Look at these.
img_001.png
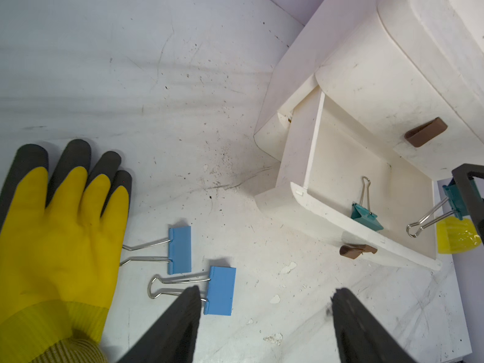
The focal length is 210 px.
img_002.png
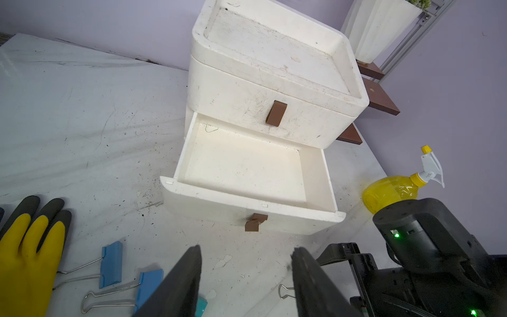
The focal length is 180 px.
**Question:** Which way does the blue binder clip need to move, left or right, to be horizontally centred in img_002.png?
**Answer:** Right

